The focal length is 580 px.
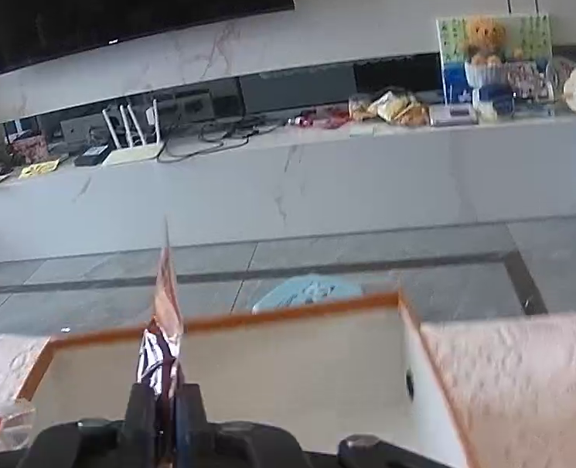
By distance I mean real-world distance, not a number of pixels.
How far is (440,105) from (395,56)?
0.211 meters

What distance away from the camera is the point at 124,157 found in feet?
5.964

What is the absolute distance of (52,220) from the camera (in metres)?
1.885

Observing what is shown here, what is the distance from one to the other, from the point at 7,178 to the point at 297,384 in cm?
181.7

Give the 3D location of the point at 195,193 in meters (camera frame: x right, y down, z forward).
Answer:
(-0.289, -0.127, 1.800)

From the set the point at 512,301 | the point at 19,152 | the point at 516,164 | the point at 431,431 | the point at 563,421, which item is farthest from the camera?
the point at 19,152

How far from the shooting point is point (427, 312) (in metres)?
1.375

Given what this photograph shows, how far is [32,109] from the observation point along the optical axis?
6.579ft

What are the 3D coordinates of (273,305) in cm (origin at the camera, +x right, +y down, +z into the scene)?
(-2.9, 14.5, 117.4)

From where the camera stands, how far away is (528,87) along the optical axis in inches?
65.54

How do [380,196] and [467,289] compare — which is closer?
[467,289]

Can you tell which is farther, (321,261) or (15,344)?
(321,261)

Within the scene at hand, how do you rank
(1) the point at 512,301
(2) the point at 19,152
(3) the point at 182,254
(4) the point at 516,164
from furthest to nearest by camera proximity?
(2) the point at 19,152, (3) the point at 182,254, (4) the point at 516,164, (1) the point at 512,301

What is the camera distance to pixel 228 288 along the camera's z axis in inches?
63.19

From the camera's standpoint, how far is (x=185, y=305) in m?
1.552

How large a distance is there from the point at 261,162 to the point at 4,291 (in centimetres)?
96.5

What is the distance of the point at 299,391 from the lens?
46.7 centimetres

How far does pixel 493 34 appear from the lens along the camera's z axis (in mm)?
1676

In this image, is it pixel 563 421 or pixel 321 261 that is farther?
pixel 321 261

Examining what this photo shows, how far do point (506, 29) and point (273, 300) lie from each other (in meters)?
1.201

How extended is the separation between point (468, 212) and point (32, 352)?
4.583ft

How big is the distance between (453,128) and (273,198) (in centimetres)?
58.8

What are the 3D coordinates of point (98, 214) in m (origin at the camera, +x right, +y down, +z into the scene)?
(-0.629, -0.068, 1.861)
